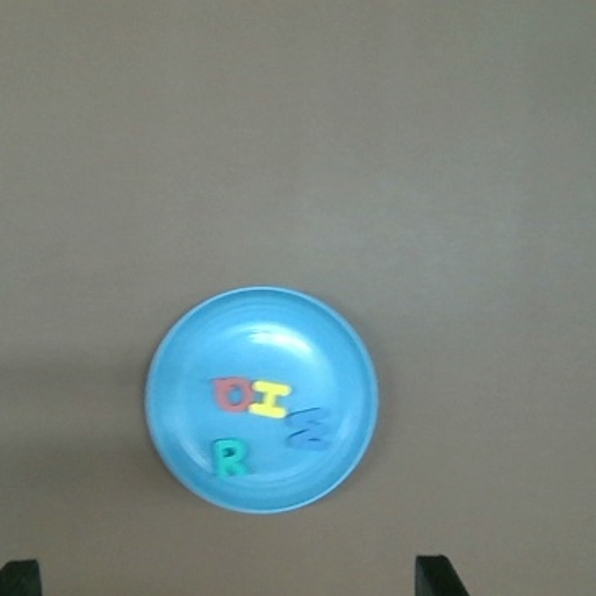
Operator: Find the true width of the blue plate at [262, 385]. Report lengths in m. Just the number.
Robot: 0.200
